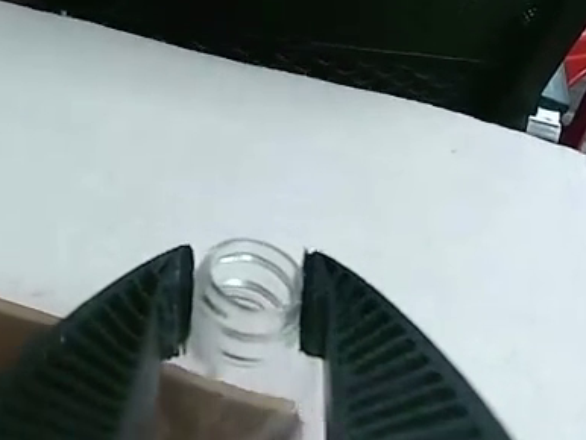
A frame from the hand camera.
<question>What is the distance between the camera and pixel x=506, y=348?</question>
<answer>28.0 cm</answer>
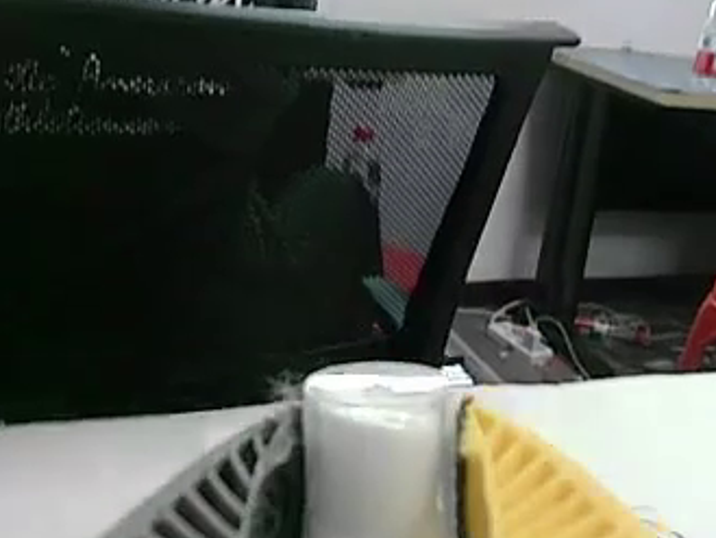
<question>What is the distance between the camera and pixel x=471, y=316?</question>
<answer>248.1 cm</answer>
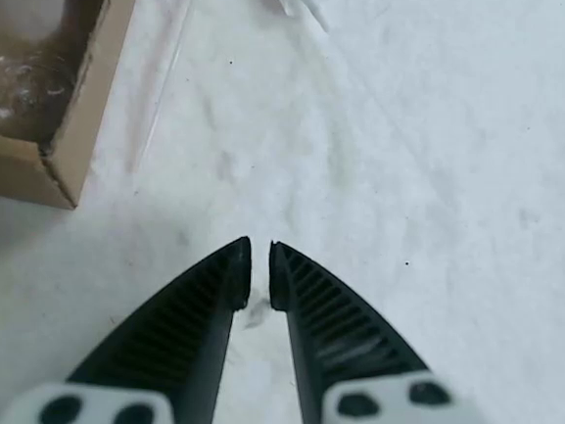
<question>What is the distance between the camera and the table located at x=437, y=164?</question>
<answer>23.6 cm</answer>
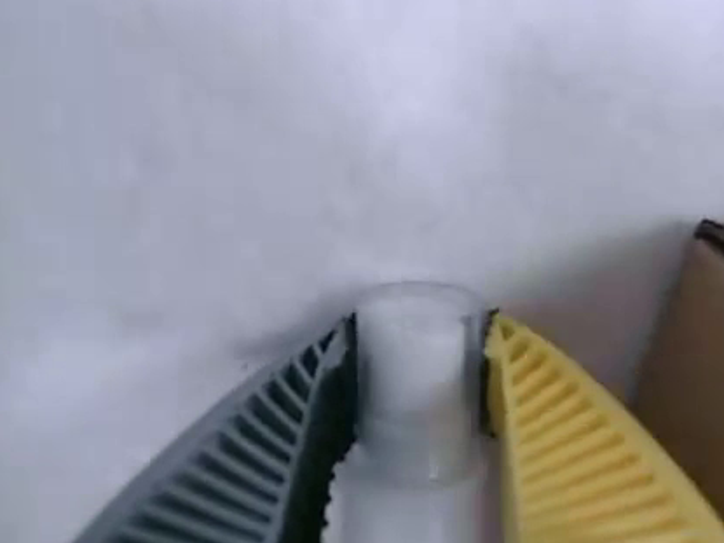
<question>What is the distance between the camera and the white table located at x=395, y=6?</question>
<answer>12.9 cm</answer>
